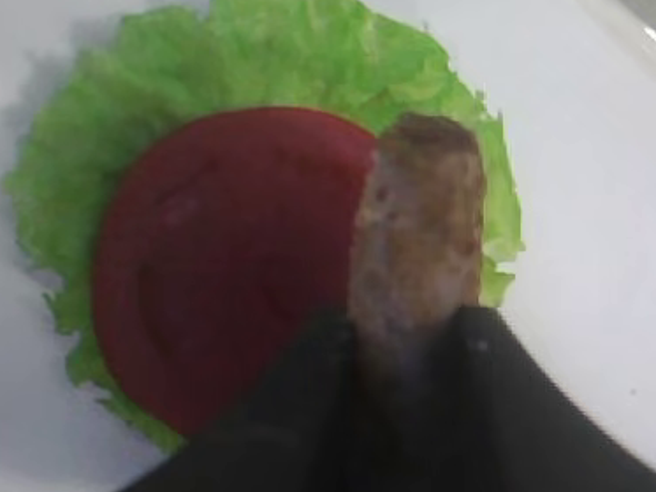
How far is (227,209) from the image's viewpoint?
0.20m

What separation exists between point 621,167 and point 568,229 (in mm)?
26

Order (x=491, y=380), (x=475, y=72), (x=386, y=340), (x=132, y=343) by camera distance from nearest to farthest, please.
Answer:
(x=491, y=380), (x=386, y=340), (x=132, y=343), (x=475, y=72)

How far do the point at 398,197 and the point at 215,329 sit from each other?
90 millimetres

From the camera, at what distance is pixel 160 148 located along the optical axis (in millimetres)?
193

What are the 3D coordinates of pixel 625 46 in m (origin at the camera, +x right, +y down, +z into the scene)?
(0.091, -0.061, 0.255)

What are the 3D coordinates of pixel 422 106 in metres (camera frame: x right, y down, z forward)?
(0.024, -0.035, 0.214)

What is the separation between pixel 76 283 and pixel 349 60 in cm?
8.2

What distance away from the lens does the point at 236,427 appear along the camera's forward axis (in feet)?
0.28

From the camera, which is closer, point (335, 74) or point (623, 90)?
point (335, 74)

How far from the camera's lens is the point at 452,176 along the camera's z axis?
0.391ft

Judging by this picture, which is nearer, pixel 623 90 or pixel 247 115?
pixel 247 115

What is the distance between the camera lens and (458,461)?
109 mm

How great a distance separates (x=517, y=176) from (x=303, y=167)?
0.08 m

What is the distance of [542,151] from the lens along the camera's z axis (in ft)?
0.82

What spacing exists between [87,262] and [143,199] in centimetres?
1.9

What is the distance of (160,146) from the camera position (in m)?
0.19

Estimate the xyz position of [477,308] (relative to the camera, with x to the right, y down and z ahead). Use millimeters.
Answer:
(20, 9, 117)

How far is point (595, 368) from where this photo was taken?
256mm

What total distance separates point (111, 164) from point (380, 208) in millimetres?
96

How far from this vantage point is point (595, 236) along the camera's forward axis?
10.02 inches

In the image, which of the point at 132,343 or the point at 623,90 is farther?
the point at 623,90

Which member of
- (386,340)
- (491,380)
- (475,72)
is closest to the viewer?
(491,380)
